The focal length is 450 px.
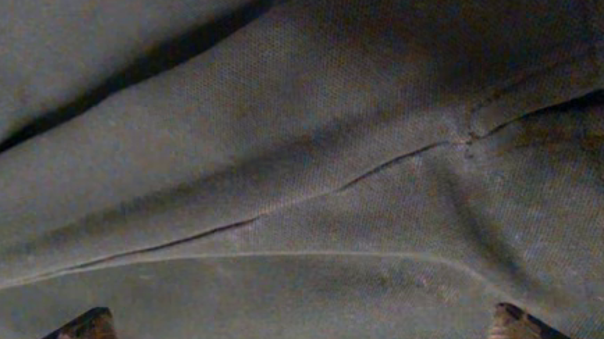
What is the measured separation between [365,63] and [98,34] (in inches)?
3.61

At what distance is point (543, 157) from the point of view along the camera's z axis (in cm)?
12.7

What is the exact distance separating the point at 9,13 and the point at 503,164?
0.175 meters

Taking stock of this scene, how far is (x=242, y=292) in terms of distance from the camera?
0.568 ft

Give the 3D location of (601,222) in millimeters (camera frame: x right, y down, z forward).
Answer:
(84, 15, 126)

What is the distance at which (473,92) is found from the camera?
126 millimetres

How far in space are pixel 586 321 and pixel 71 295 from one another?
0.204m

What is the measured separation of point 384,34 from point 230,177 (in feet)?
0.229

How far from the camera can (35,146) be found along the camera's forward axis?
178 mm

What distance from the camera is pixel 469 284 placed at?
0.146 meters

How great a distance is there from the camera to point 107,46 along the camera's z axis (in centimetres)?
15.4

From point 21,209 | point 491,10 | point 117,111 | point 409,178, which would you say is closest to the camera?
point 491,10

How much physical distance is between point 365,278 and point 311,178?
0.040 meters

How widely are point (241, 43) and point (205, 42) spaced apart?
0.013 metres

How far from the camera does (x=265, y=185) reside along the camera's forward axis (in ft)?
0.508

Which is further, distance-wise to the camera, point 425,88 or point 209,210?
point 209,210

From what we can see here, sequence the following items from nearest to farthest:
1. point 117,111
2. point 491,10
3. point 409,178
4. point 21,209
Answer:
point 491,10 < point 409,178 < point 117,111 < point 21,209

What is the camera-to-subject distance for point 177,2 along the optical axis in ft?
0.465

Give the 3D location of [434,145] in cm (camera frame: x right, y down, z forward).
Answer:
(3.9, -0.7, 13.4)

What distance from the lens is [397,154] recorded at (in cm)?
13.8

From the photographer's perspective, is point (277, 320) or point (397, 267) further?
point (277, 320)

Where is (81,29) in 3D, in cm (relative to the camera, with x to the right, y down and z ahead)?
(-7.6, -4.8, 15.5)

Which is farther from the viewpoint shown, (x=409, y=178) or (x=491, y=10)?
(x=409, y=178)
